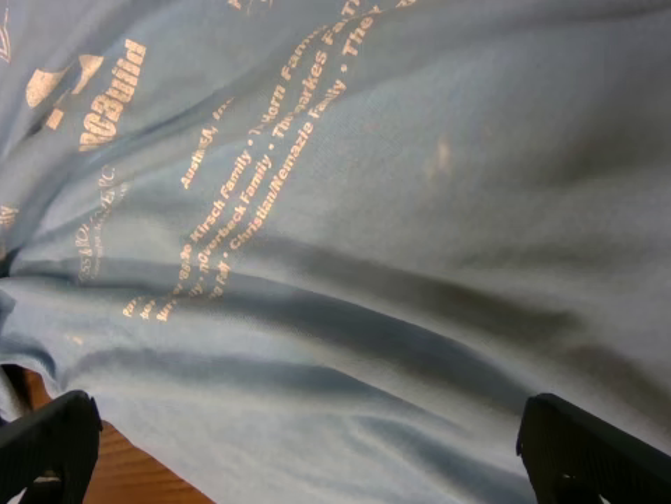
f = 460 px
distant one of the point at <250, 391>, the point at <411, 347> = point at <250, 391>
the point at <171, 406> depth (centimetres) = 24
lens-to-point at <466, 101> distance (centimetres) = 14
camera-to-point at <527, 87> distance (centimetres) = 14
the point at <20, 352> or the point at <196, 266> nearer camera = point at <196, 266>
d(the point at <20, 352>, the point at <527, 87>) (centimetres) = 31
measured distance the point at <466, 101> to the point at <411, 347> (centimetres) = 9
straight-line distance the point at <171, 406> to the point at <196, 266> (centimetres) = 9
